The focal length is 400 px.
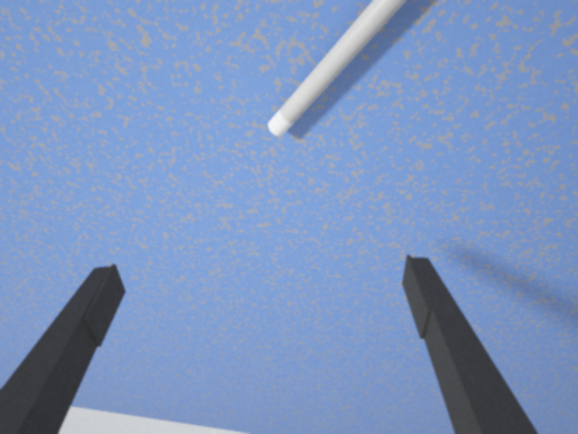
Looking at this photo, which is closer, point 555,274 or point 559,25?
point 559,25

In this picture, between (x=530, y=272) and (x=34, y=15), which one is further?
(x=530, y=272)

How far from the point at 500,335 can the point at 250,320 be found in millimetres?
208

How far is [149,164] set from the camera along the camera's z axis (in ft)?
0.73

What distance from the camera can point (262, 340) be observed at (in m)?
0.39

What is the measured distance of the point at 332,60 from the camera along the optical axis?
0.16 metres

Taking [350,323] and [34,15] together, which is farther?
[350,323]

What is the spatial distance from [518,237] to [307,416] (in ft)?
1.46

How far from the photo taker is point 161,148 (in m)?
0.21

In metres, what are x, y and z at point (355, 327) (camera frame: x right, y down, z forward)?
(0.056, 0.094, 0.344)

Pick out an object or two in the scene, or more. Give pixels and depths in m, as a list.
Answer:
- pen (334, 62): 0.156 m

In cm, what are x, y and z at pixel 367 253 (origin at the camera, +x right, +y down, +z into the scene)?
(5.1, 2.4, 26.2)

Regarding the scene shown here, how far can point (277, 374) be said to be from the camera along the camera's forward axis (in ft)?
1.49

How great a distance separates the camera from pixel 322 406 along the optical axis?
527mm

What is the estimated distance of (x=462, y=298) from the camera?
0.956 ft

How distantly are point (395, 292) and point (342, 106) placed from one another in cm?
16.3

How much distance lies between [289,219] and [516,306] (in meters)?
0.18

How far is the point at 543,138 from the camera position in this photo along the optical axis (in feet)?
0.60
